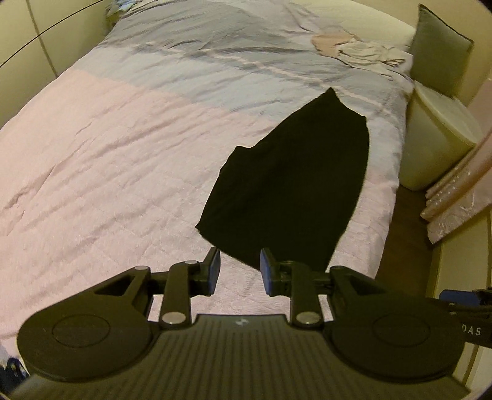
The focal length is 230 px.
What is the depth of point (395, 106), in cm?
59.7
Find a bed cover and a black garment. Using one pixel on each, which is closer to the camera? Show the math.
Bed cover: pixel (111, 161), depth ≈ 46.9 cm
Black garment: pixel (286, 195), depth ≈ 40.6 cm
Compare the depths: 40.6 < 46.9
Closer: black garment
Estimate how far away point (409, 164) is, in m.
1.001
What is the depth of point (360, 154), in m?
0.460
